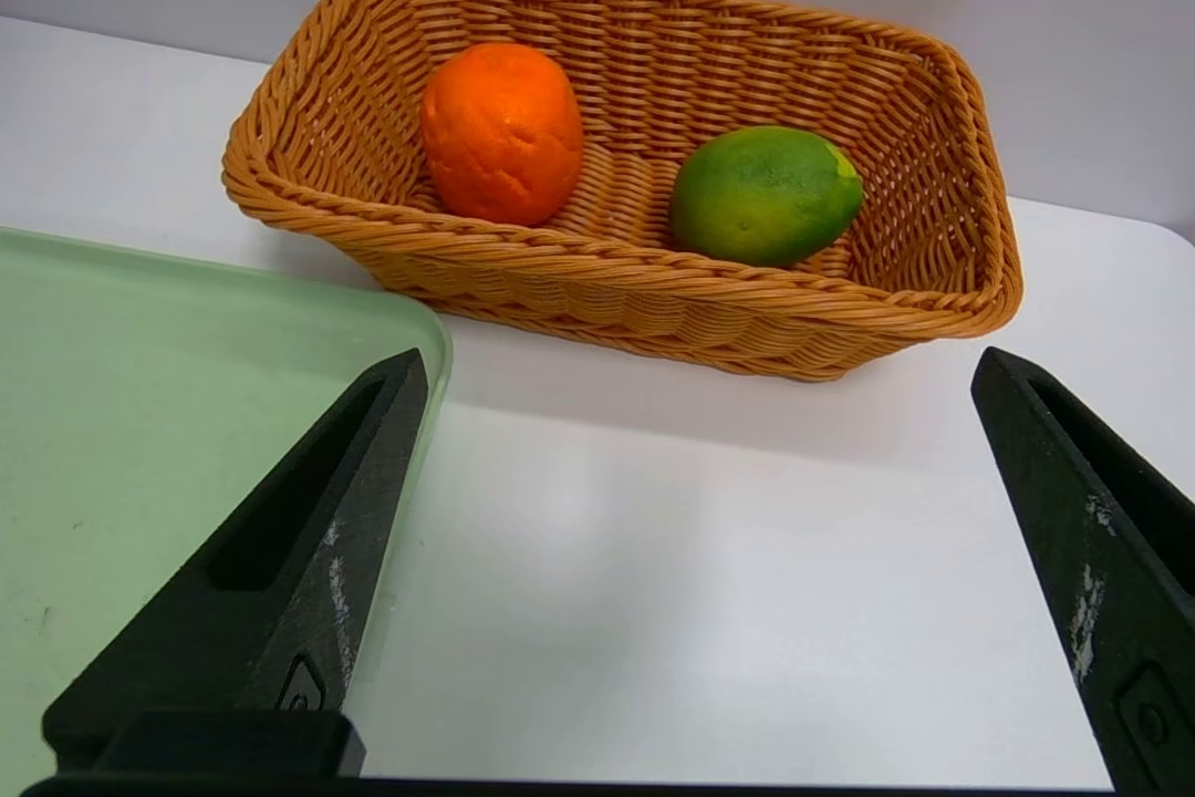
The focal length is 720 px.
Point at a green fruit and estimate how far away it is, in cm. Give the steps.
Position in the image: (766, 193)
Edges: (677, 179), (857, 212)
Span in the image = sqrt((857 - 677)^2 + (212 - 179)^2) = 183 px
Real span: about 8.2 cm
Distance from the camera = focal length * real span / span in the image = 720 * 8.2 / 183 = 32.3 cm
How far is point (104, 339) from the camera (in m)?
0.310
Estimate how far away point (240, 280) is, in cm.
33.0
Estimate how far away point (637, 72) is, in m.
0.375
